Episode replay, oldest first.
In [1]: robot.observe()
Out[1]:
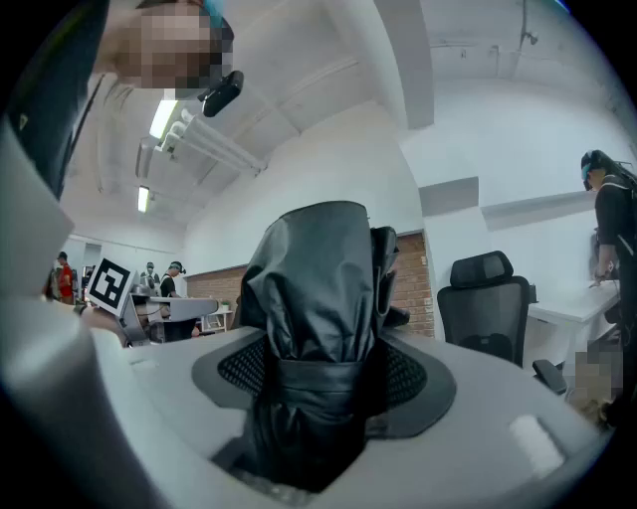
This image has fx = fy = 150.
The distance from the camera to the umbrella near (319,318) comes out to 7.7 cm.
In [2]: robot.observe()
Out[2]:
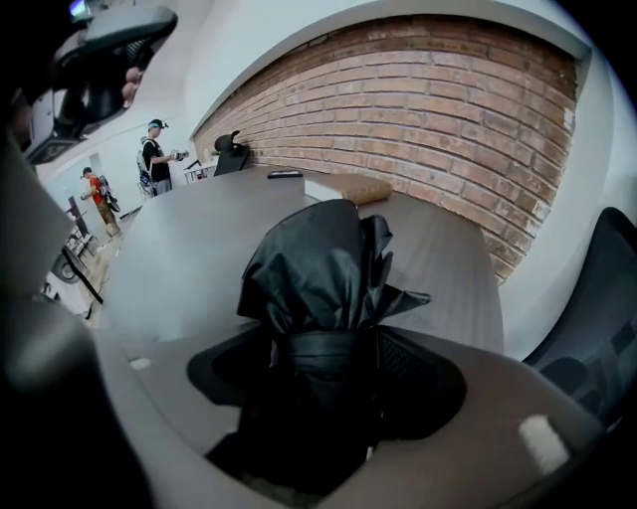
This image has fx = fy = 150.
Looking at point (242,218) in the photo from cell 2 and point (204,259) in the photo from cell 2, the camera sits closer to point (204,259) in the photo from cell 2.
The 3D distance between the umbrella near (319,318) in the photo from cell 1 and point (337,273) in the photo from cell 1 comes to 2.7 cm.
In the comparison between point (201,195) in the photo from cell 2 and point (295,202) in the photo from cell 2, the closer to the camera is point (295,202) in the photo from cell 2.
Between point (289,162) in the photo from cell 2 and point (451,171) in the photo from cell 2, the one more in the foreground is point (451,171) in the photo from cell 2.
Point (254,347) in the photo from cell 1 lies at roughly 7.6 cm from the camera.
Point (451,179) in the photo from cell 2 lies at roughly 35.5 cm from the camera.
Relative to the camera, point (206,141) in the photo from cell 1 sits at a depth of 126.9 cm.
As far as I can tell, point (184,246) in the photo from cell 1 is 361.7 cm from the camera.
